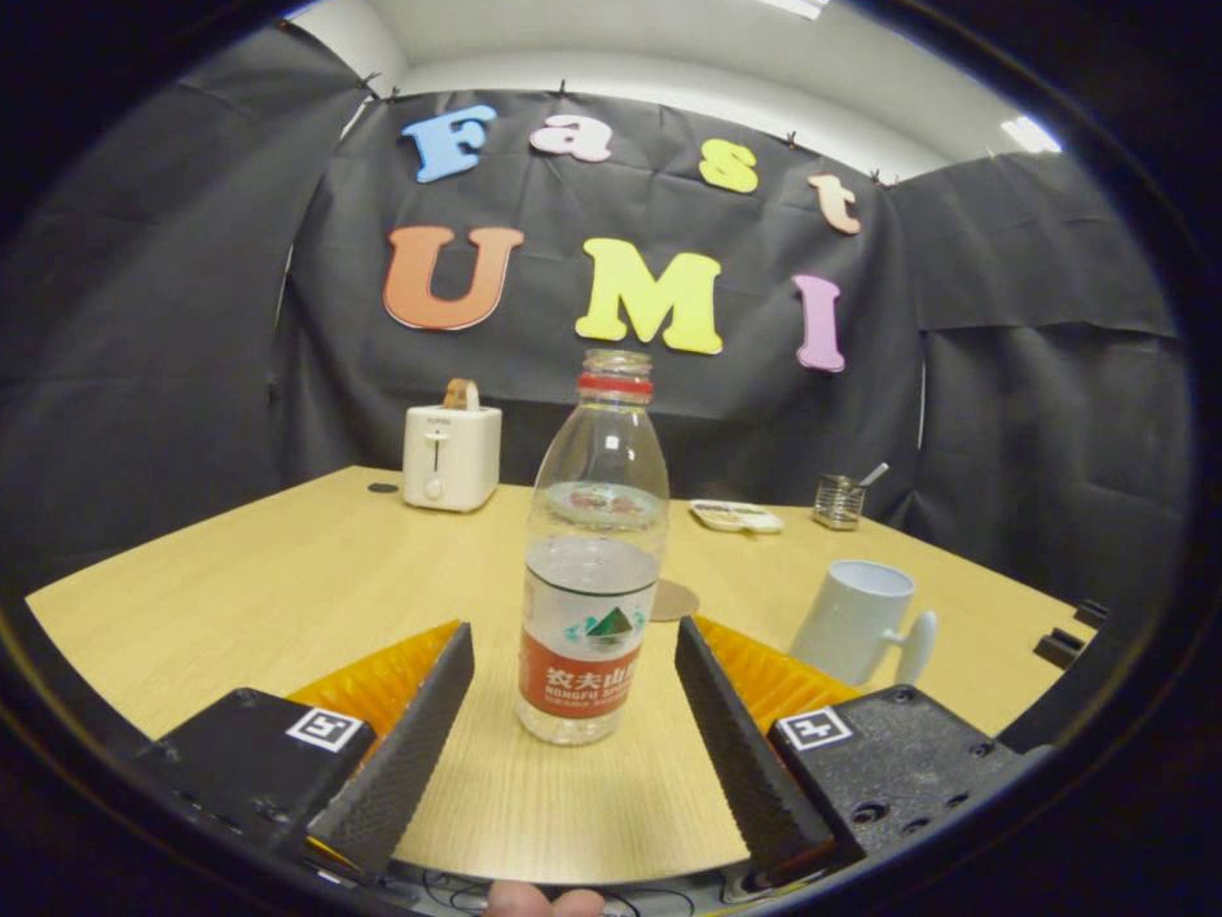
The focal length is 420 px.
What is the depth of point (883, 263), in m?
0.955
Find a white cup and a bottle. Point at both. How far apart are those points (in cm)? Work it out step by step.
White cup: pixel (847, 636), depth: about 23.3 cm
Bottle: pixel (598, 491), depth: about 15.6 cm
Difference across the image: about 22.5 cm
Depth difference = 23.3 - 15.6 = 7.7 cm
Total distance = sqrt(difference across the image^2 + depth difference^2) = sqrt(22.5^2 + 7.7^2) = 23.8 cm
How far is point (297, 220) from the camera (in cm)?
65.8
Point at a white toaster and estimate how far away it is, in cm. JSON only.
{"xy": [449, 455], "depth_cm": 55.9}
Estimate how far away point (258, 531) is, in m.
0.384
